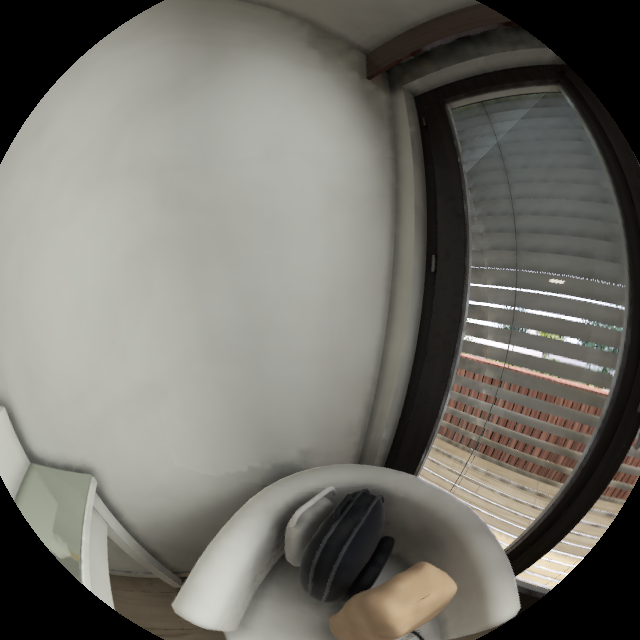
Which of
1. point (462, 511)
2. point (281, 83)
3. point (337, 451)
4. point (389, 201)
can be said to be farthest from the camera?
point (337, 451)

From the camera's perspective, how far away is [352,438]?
2.030 feet

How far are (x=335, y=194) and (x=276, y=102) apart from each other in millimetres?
287

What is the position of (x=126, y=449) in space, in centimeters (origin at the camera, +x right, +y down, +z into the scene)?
(-39.2, 26.3, 24.9)

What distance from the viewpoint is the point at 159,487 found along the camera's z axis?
286 millimetres

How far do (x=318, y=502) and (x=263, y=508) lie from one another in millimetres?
117

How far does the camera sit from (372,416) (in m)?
0.639

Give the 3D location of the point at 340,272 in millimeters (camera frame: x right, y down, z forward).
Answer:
(47, -110, 485)

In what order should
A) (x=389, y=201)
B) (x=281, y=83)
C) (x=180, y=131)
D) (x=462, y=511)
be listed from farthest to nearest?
(x=389, y=201), (x=281, y=83), (x=462, y=511), (x=180, y=131)

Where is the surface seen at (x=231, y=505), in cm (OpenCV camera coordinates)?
(-24.4, 51.2, 39.9)

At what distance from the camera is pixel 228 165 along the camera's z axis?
301 millimetres

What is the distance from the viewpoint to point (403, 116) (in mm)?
481

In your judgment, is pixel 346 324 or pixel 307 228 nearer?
pixel 307 228

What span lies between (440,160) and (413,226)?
27.3cm

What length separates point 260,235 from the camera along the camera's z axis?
1.202 feet

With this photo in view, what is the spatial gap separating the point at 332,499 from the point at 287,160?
31.36 inches

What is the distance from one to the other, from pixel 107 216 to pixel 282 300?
1.233ft

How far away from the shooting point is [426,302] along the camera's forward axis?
57.7 centimetres

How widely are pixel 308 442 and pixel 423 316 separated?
1.592 feet

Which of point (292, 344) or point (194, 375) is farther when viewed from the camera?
point (292, 344)

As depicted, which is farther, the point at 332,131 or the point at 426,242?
the point at 426,242

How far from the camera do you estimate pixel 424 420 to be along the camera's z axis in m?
0.541

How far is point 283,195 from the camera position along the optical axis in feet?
1.231
